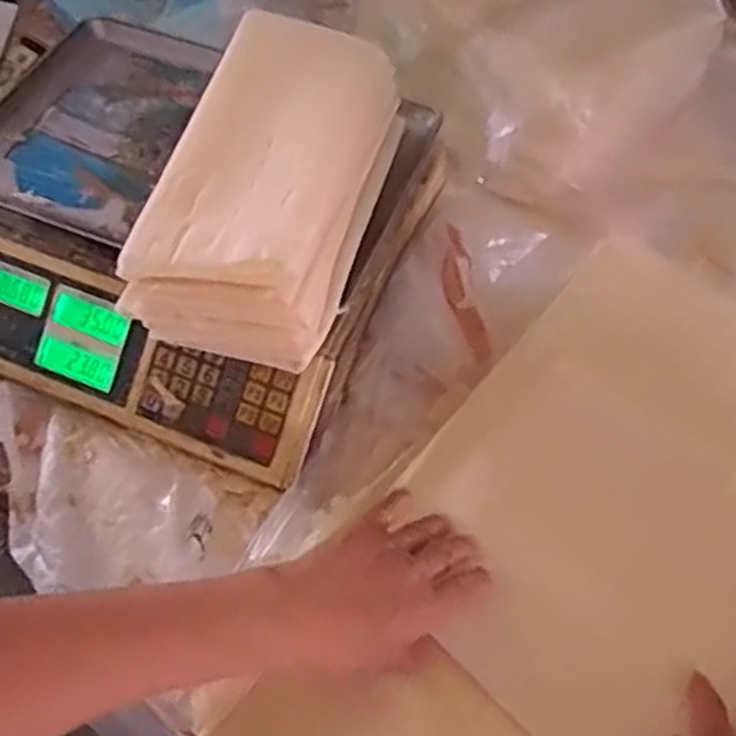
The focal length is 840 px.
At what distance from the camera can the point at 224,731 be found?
48.9cm

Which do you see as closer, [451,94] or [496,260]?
[496,260]

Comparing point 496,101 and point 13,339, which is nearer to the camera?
point 13,339

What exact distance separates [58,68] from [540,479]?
510 mm

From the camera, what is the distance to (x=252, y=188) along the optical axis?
50.5 centimetres

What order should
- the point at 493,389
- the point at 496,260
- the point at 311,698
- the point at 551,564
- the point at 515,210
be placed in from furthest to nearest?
the point at 515,210 > the point at 496,260 > the point at 493,389 > the point at 551,564 > the point at 311,698

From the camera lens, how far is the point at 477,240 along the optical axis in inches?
28.67

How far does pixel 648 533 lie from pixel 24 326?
0.473 meters

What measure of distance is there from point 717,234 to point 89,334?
0.533 m

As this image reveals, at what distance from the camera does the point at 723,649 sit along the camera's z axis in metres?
0.547

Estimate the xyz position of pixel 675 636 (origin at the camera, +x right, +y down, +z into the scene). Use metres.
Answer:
(0.196, 0.171, 0.553)

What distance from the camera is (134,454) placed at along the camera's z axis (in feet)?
1.965

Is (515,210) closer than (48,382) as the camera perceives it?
No

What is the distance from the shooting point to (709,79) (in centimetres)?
84.0

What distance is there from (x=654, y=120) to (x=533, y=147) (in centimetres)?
14.1

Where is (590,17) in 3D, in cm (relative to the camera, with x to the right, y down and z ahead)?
(19.0, -30.0, 71.2)

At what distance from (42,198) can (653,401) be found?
478 mm

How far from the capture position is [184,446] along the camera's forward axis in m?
0.597

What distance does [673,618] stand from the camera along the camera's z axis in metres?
0.558

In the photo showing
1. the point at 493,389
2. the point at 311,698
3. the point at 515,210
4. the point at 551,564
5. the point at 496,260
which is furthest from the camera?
the point at 515,210

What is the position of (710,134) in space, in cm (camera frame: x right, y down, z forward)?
(32.5, -22.2, 79.8)

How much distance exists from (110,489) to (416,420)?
22.6cm

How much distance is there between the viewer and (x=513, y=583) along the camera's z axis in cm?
55.7
